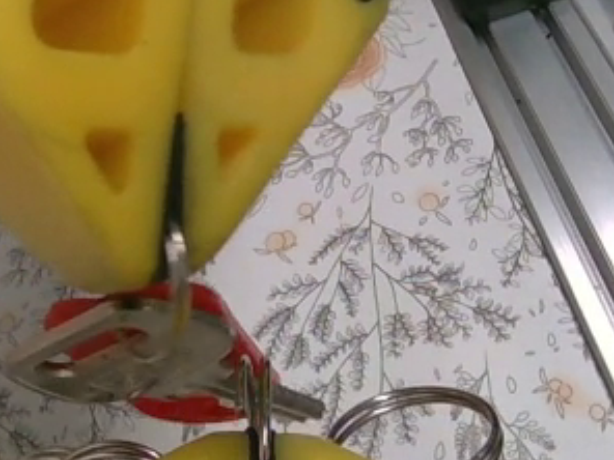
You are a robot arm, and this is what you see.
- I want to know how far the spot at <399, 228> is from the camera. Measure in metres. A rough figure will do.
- Depth: 0.35 metres.
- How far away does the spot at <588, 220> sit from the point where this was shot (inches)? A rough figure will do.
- Close to 13 inches.
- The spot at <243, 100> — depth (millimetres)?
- Estimated at 78 millimetres.
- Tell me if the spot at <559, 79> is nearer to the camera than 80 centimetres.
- Yes
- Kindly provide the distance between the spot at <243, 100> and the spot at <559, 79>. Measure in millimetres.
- About 327 millimetres.
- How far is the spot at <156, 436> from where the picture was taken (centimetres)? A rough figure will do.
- 33 centimetres, roughly.
